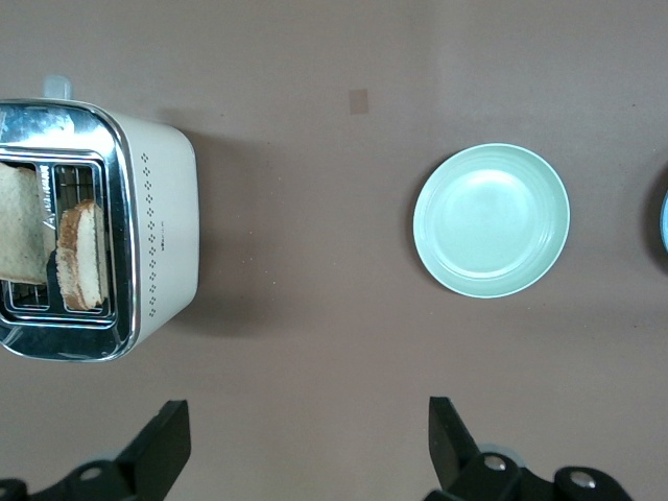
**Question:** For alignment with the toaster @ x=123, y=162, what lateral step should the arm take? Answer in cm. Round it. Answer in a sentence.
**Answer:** Centering the tool tip on the toaster @ x=123, y=162 calls for a sideways translation of 18 cm to the left.

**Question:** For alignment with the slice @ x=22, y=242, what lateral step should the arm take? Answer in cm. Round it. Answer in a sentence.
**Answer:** Centering the tool tip on the slice @ x=22, y=242 calls for a sideways translation of 28 cm to the left.

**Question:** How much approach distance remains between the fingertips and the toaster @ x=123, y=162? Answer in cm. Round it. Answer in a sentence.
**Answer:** Looking down the gripper's axis, the fingertips are behind the toaster @ x=123, y=162 by 21 cm.

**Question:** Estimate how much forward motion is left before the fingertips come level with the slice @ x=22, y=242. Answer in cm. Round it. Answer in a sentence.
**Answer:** The remaining forward travel before the fingers are even with the slice @ x=22, y=242 is 21 cm.

